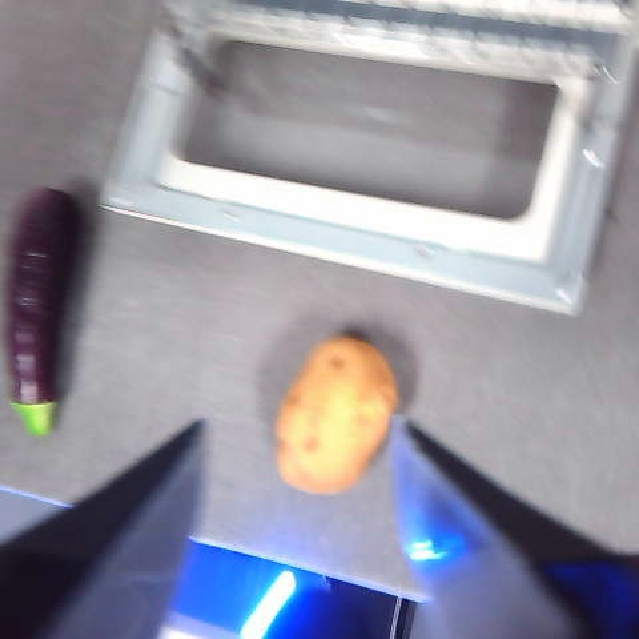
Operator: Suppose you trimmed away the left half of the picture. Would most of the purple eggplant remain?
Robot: No.
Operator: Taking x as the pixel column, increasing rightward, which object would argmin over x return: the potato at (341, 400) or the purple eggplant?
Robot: The purple eggplant.
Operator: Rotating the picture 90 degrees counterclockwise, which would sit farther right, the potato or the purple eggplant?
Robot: The potato.
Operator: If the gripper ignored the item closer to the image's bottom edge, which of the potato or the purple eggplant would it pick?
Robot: The purple eggplant.
